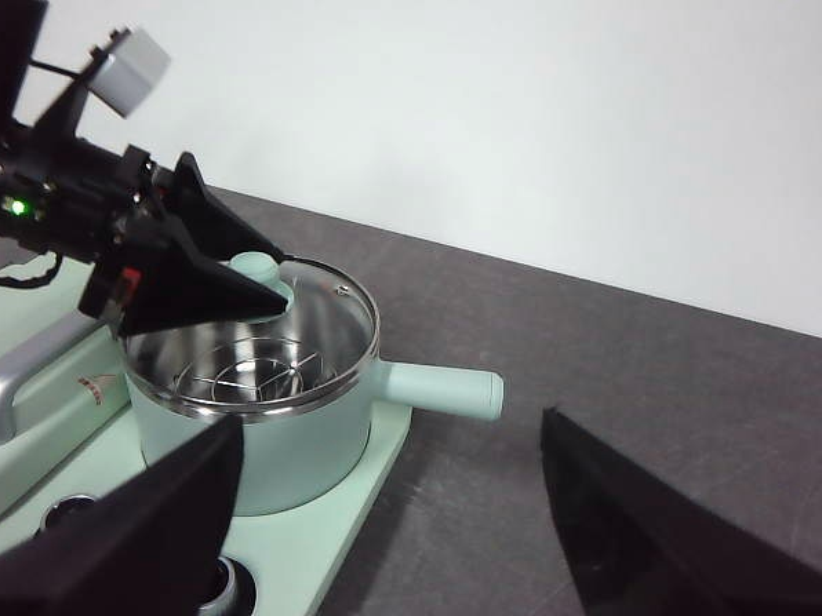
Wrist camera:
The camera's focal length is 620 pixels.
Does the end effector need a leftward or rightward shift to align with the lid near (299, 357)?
left
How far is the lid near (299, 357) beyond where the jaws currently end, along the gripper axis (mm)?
295
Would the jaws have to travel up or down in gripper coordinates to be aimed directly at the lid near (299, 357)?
down
